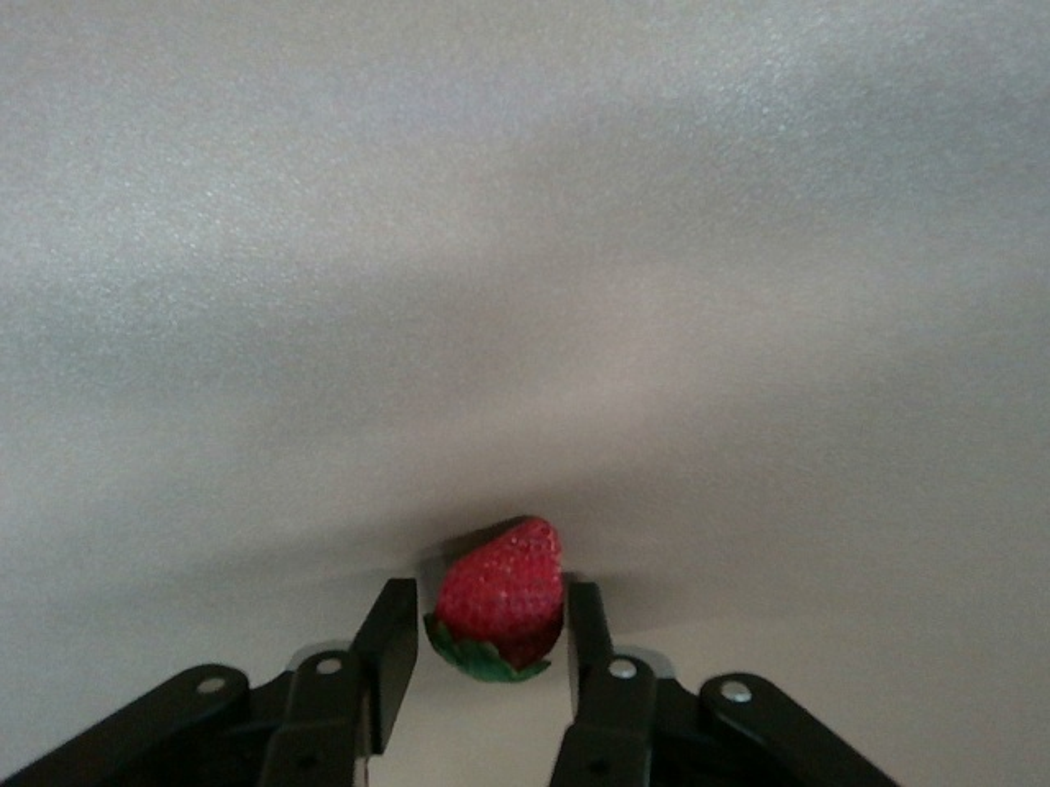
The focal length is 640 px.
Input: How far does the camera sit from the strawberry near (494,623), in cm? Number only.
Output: 14.0
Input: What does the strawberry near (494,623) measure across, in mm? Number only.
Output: 29
